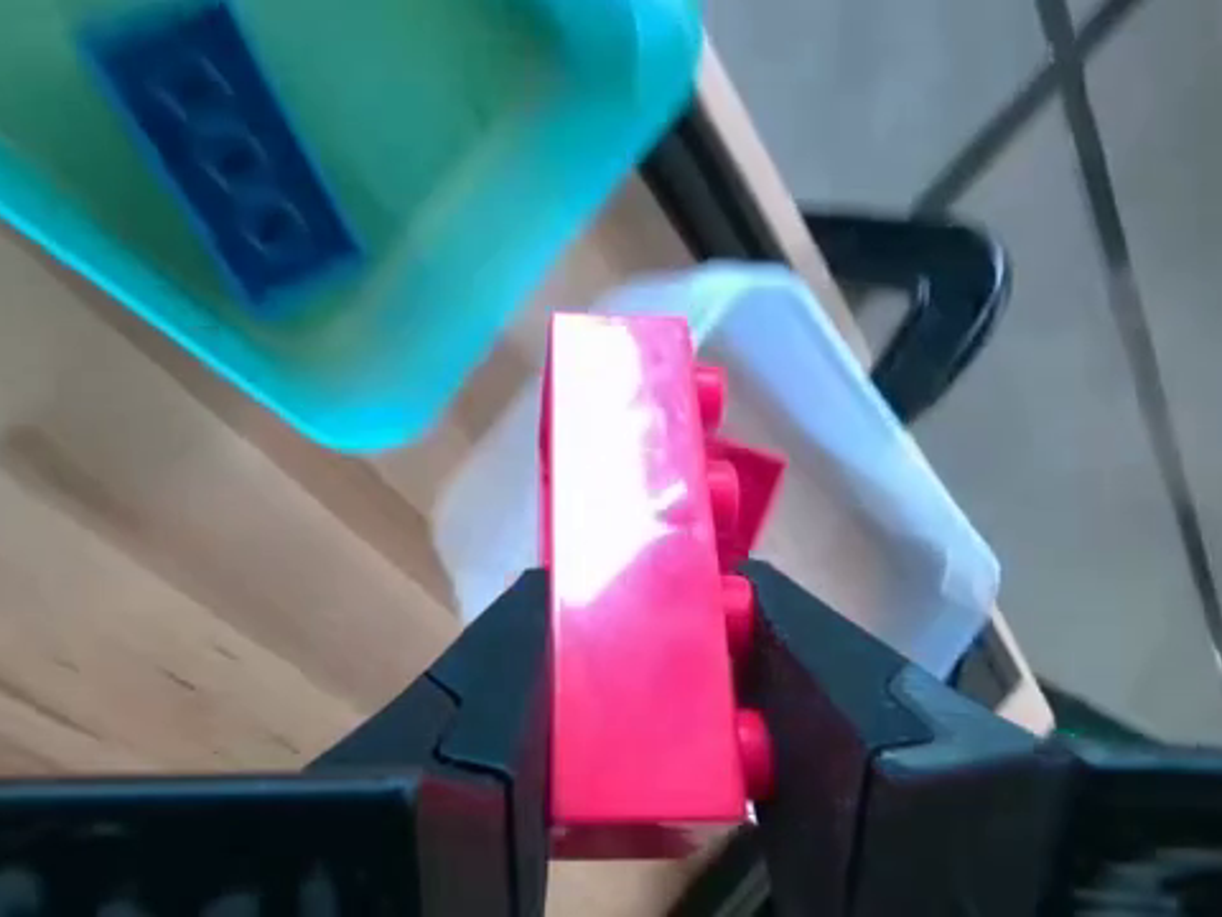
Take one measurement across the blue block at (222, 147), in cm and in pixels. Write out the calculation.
Physical size ~ 3.0 cm
Edges: (169, 178), (284, 112)
Size in pixels = sqrt((284 - 169)**2 + (178 - 112)**2) = 133 px
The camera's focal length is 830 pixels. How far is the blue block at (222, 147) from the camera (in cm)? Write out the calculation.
Distance from the camera = focal length * physical size / size in pixels = 830 * 3.0 / 133 = 18.7 cm
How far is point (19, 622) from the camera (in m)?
0.214
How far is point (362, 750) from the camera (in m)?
0.062
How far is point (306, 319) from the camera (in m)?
0.227
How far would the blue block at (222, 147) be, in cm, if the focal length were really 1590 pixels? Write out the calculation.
Distance from the camera = focal length * physical size / size in pixels = 1590 * 3.0 / 133 = 35.9 cm
